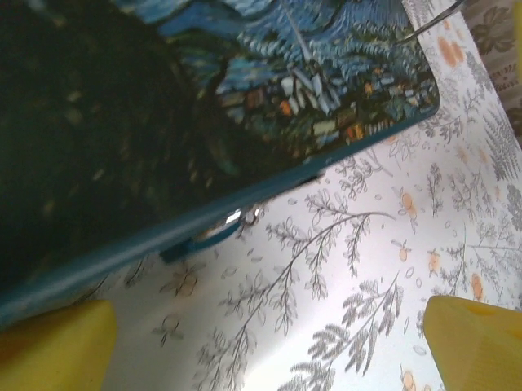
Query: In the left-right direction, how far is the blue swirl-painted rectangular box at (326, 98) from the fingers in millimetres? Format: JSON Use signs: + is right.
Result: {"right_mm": 13}
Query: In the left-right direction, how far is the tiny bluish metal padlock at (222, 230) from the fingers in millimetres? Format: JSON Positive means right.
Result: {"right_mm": -15}
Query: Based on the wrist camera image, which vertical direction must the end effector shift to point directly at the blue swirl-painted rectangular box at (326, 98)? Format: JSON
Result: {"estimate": "up"}
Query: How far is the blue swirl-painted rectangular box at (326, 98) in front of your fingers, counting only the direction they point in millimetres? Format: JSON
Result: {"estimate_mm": 8}
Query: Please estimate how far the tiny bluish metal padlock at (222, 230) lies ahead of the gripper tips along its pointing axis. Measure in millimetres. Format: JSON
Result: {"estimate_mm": 18}
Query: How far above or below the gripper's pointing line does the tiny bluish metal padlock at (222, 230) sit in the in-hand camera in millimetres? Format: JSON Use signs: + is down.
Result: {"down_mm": -17}
